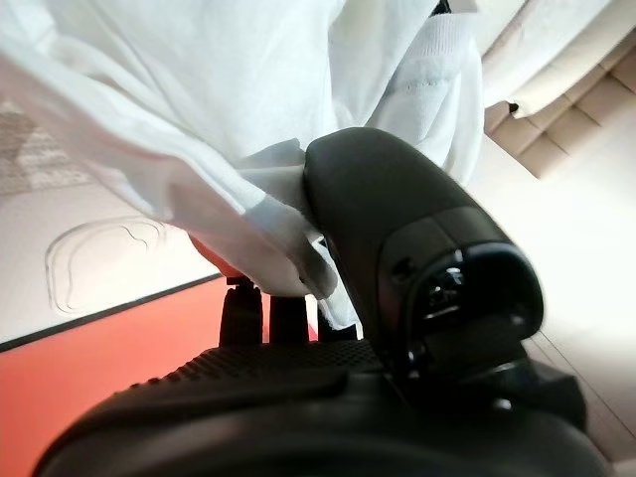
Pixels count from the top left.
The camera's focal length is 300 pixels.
1. Estimate depth: the spot at (525, 390).
A. 5 centimeters B. 8 centimeters
A
2. What's the z-distance of the spot at (530, 397) from the camera?
A. 5 centimeters B. 10 centimeters
A
